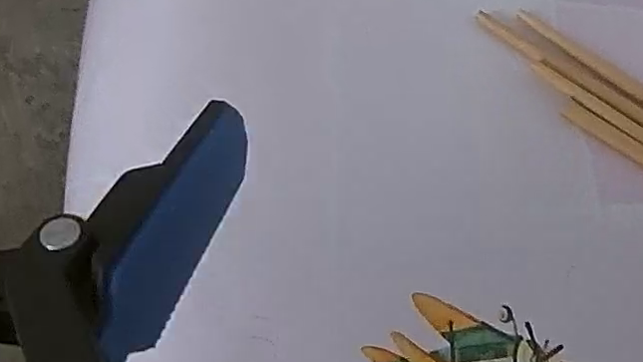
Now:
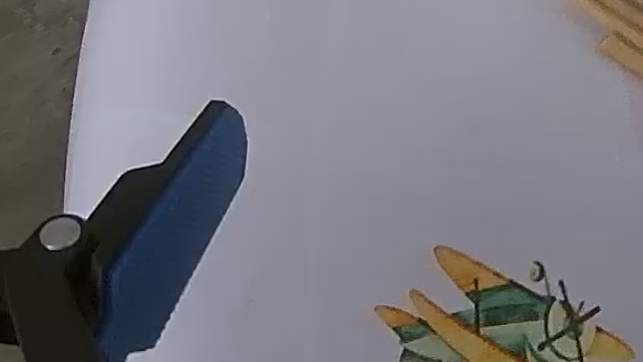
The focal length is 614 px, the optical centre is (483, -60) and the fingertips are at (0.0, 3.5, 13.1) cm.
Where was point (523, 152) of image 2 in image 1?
[491, 208]
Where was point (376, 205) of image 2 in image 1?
[358, 256]
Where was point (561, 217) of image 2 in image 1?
[528, 265]
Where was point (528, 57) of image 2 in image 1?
[493, 122]
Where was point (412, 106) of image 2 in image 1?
[388, 166]
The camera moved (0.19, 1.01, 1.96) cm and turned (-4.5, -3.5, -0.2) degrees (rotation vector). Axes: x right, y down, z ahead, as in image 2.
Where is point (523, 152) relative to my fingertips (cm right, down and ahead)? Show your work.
In image 1: (491, 208)
Lens distortion: too large to triangulate
Depth ≈ 17.9 cm
Right of the camera ≈ 1.2 cm
Down from the camera ≈ 6.5 cm
From the fingertips = (right, down, depth) − fingertips = (1.2, 6.5, 17.9) − (0.0, 3.5, 13.1) = (1.2, 3.0, 4.8) cm
Between the fingers? no
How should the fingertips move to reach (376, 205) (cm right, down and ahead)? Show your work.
In image 1: (358, 256)
Lens distortion: too large to triangulate
Depth ≈ 15.7 cm
Right of the camera ≈ -3.0 cm
Down from the camera ≈ 7.4 cm
From the fingertips = (right, down, depth) − fingertips = (-3.0, 7.4, 15.7) − (0.0, 3.5, 13.1) = (-3.0, 3.9, 2.6) cm
Between the fingers? no
